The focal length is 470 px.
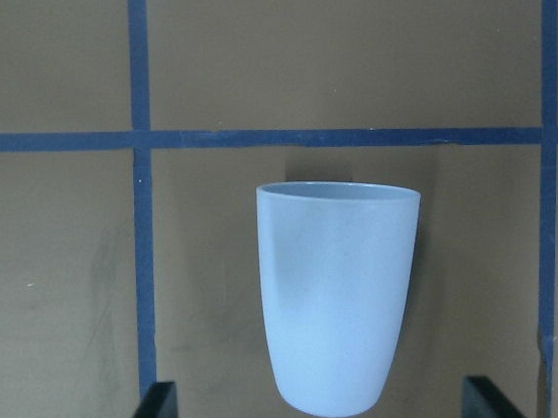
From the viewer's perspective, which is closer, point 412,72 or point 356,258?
point 356,258

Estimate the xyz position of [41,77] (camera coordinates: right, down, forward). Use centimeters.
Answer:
(-12.8, -7.1, 25.5)

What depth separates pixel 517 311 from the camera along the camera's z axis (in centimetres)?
27.7

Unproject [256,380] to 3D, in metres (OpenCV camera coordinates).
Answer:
(-0.013, 0.100, 0.270)

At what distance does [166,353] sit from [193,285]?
4.2 centimetres

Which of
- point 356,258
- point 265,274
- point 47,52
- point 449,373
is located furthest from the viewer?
point 449,373

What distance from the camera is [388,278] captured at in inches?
8.05

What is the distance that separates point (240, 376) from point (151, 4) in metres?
0.21

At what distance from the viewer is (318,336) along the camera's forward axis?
8.10 inches

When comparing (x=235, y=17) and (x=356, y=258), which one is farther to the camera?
(x=235, y=17)

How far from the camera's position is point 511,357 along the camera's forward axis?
278 mm

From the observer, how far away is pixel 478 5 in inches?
10.52

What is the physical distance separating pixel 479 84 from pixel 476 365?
165 mm

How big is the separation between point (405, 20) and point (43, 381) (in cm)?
28.8

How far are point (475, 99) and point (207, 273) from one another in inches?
7.20

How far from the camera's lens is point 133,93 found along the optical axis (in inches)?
10.18

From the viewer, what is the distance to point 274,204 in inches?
8.12

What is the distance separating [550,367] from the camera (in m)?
0.28

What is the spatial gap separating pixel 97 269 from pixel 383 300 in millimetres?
158

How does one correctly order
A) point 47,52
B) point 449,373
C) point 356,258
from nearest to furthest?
1. point 356,258
2. point 47,52
3. point 449,373

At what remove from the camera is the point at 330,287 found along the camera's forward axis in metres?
0.20

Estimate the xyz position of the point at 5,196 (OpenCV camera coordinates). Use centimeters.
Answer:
(-15.0, -0.7, 25.7)

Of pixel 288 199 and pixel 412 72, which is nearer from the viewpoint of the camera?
pixel 288 199
